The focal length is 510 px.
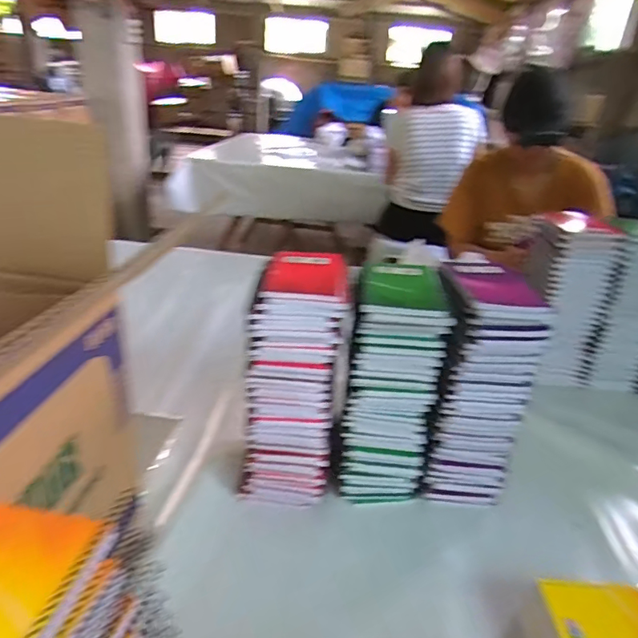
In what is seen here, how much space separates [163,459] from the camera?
2.170 ft

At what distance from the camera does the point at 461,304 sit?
0.539m

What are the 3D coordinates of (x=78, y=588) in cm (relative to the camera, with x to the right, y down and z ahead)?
(-12.5, 14.1, 26.4)

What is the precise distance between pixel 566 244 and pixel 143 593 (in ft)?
2.441

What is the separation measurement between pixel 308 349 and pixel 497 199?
1172 millimetres

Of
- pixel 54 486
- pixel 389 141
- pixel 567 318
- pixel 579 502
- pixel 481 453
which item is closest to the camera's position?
pixel 54 486

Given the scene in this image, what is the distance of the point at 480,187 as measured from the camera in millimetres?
1525

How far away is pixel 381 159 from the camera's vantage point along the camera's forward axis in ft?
8.818

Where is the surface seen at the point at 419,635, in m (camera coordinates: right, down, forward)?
(0.101, 0.317, 0.505)

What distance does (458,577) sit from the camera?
0.552 m

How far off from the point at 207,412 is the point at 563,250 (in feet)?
1.979

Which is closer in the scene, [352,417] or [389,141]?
[352,417]

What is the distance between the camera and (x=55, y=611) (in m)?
0.249

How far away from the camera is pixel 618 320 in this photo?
0.856 meters

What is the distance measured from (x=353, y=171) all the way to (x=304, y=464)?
2479 mm

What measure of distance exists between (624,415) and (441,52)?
173.5 cm

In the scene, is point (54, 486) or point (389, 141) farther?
point (389, 141)

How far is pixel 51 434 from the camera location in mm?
431

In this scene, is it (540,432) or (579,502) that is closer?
(579,502)

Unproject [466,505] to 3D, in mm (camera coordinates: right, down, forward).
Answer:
(187, 235, 638)

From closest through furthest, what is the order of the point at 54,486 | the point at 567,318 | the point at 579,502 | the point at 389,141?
the point at 54,486
the point at 579,502
the point at 567,318
the point at 389,141

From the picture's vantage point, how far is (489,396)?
1.851 feet

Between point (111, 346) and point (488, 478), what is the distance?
0.458 metres
